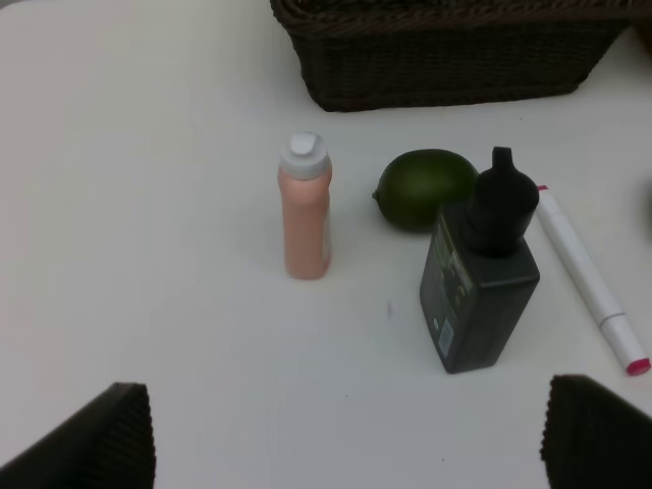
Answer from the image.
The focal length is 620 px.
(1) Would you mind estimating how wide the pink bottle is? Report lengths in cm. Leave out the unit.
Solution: 3.0
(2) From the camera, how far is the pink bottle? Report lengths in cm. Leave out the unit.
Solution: 38.1
